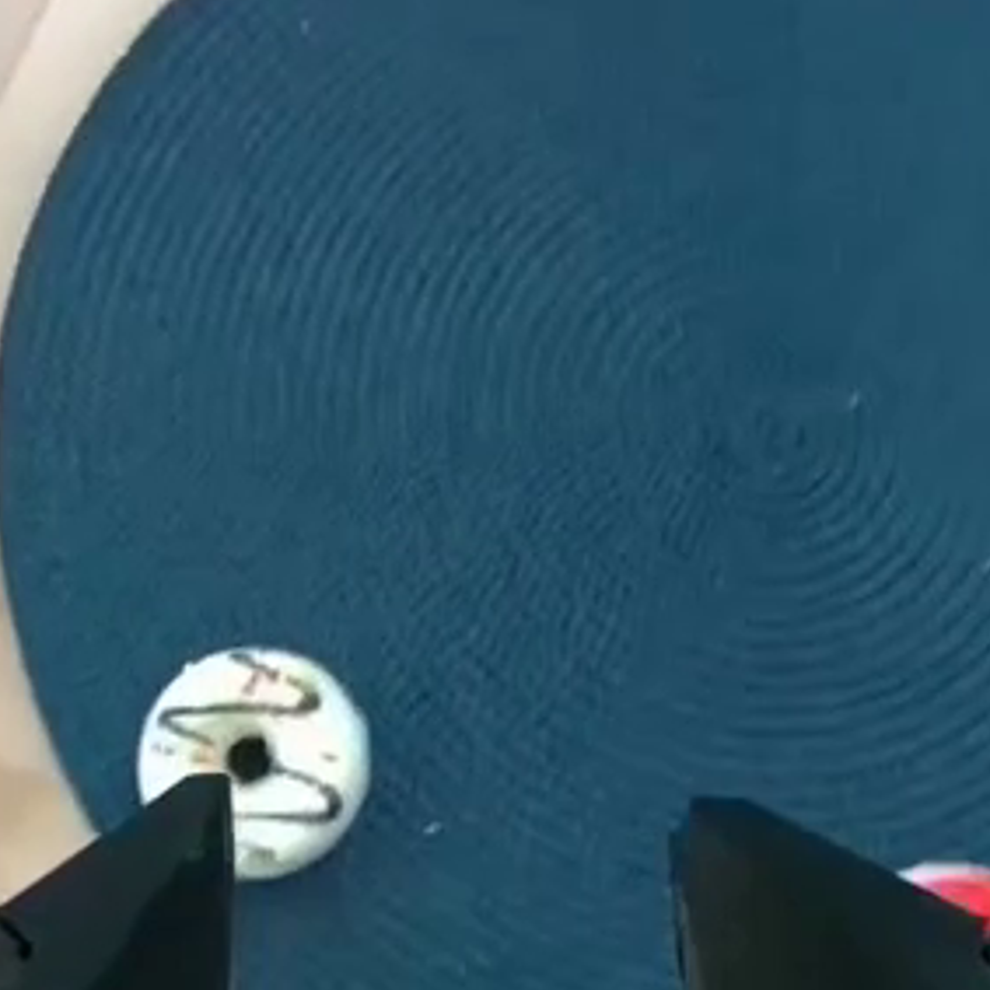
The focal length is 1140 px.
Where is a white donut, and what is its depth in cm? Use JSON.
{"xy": [257, 715], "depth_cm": 24.3}
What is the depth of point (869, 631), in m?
0.268
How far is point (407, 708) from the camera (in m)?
0.260
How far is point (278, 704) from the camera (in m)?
0.244
